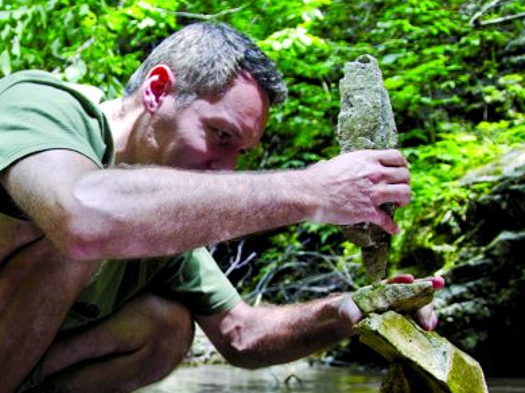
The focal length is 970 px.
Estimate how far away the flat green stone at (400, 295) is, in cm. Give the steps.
Edge pixels: (352, 295), (436, 290)
True size: about 19.3 cm
Size in pixels = sqrt((436 - 352)^2 + (295 - 290)^2) = 84 px
Depth = focal length * true size / size in pixels = 970 * 19.3 / 84 = 222.9 cm
